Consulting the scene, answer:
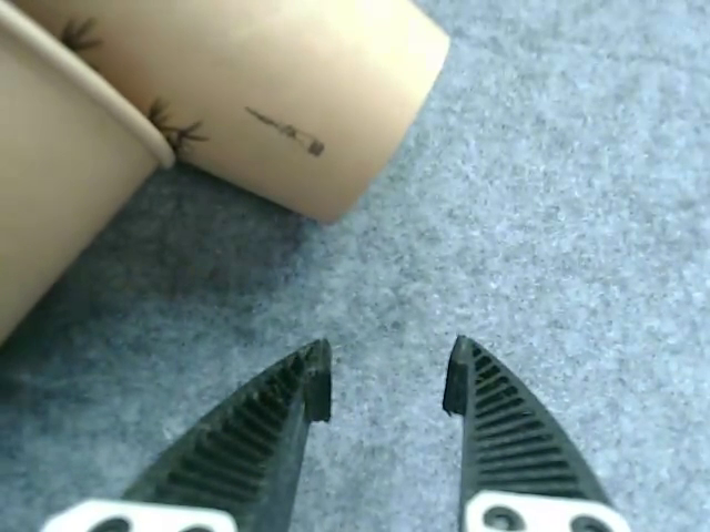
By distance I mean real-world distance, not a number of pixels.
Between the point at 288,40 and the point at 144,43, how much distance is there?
2.5cm

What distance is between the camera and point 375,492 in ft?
0.44

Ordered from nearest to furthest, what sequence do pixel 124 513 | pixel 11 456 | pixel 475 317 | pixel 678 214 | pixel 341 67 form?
pixel 124 513 < pixel 341 67 < pixel 11 456 < pixel 475 317 < pixel 678 214

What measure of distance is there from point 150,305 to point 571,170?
0.453ft

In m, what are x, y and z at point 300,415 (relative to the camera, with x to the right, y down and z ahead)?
(-0.014, 0.030, 0.101)

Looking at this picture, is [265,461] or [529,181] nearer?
[265,461]

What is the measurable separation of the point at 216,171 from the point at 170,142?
0.47 inches

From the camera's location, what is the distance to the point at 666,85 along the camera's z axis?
0.615 feet

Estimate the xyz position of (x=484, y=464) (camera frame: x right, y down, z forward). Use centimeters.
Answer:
(1.9, 3.3, 8.3)

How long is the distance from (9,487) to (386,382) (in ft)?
0.31

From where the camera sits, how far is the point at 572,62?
0.18 metres

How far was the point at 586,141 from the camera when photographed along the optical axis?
6.82 inches

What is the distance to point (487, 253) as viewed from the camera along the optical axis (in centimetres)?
15.6

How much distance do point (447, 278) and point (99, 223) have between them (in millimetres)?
93

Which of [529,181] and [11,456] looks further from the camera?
[529,181]

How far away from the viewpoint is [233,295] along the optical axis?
135 mm

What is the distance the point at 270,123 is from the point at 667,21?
17.9 centimetres

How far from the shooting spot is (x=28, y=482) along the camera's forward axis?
117mm

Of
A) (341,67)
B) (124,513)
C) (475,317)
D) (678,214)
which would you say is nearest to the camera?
(124,513)

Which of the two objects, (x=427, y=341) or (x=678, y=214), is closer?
(x=427, y=341)

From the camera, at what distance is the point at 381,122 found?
0.325 ft

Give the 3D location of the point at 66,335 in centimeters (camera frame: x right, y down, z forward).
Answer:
(-7.5, 1.7, 12.4)

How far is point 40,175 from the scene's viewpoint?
0.264ft
